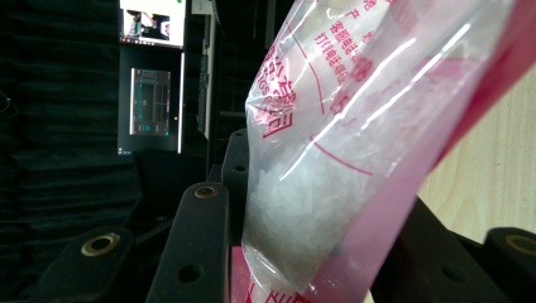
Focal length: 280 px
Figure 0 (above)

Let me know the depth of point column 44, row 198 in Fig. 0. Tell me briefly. Depth: 1.77 m.
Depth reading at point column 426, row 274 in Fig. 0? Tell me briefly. Looks like 0.05 m.
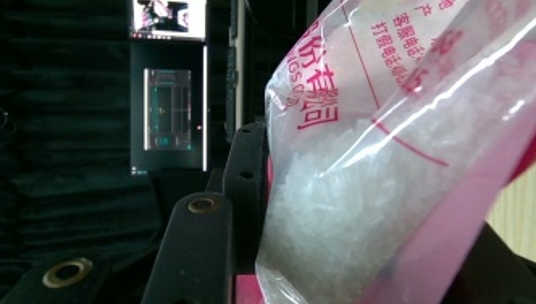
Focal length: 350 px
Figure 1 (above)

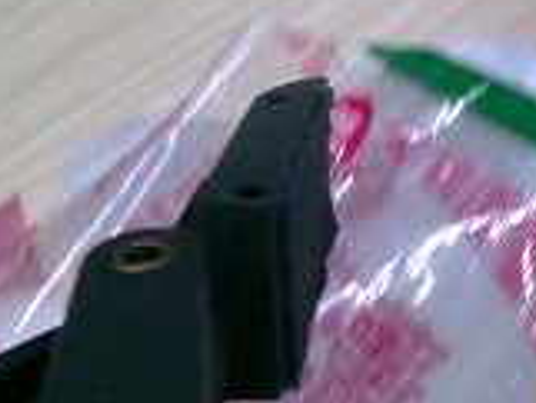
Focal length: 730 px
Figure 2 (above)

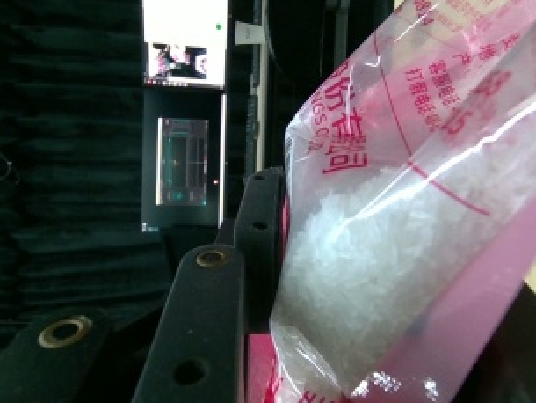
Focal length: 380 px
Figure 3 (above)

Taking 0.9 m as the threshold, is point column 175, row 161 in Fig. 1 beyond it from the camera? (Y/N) Y
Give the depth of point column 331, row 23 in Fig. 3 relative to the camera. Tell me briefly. Close to 1.34 m.
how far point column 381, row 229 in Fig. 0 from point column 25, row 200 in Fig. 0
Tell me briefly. ~2.34 m
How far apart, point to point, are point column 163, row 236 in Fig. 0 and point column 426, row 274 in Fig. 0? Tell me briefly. Close to 0.06 m.
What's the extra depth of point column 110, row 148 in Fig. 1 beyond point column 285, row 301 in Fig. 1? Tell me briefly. Around 1.85 m, I think.
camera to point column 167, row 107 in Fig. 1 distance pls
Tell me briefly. It's 1.70 m away.
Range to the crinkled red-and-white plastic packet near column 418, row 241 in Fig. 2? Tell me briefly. It's about 0.16 m away.
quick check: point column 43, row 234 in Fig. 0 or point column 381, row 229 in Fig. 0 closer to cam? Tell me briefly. Point column 381, row 229 in Fig. 0, it seems.
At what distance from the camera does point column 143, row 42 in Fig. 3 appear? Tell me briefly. Approximately 1.73 m.
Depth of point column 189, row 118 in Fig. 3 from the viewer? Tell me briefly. Maybe 1.73 m.
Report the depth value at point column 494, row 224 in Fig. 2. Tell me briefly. Maybe 0.15 m.
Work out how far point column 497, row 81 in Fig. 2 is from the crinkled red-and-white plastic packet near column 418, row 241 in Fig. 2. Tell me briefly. The distance is about 0.05 m.
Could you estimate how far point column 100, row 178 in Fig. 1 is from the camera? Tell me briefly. About 1.94 m.
